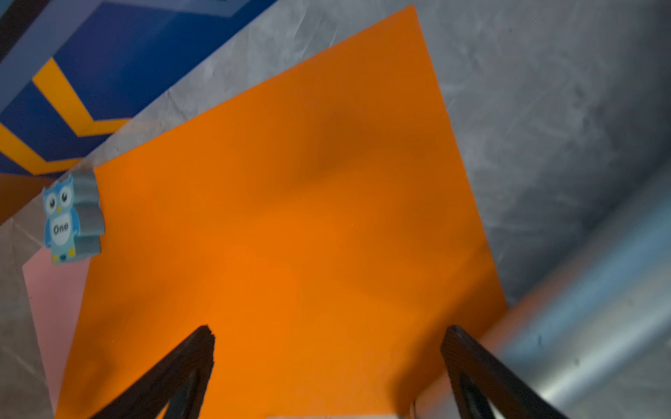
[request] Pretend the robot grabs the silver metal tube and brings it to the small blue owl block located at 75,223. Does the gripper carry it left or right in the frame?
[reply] left
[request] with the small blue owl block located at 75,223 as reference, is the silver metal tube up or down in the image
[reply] down
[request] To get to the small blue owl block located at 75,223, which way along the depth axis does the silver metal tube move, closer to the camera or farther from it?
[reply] farther
